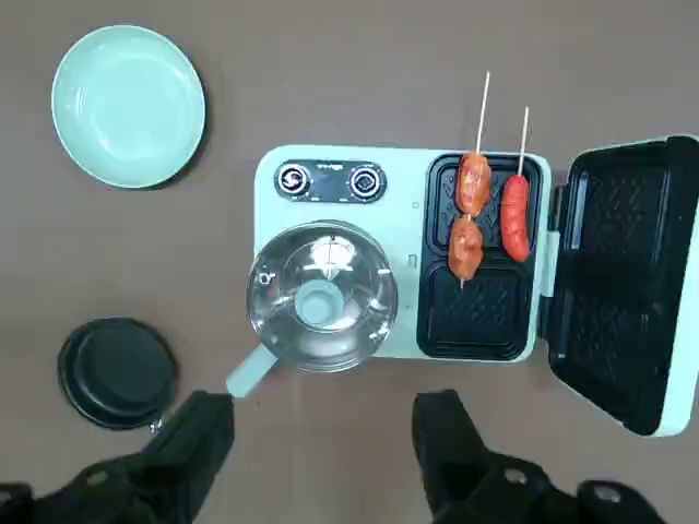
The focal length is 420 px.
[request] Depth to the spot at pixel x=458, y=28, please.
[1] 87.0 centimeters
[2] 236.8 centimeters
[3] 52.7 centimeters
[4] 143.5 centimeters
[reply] [3] 52.7 centimeters
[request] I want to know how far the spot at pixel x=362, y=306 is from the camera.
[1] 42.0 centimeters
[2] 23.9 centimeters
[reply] [1] 42.0 centimeters
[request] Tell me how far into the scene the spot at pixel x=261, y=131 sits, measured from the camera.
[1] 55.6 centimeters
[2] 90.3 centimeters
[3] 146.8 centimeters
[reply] [1] 55.6 centimeters
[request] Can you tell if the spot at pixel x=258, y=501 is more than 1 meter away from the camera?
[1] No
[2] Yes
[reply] [1] No
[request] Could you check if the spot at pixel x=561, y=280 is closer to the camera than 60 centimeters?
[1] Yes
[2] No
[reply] [1] Yes
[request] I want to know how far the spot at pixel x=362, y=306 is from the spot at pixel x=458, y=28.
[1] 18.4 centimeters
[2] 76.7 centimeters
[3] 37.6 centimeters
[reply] [3] 37.6 centimeters
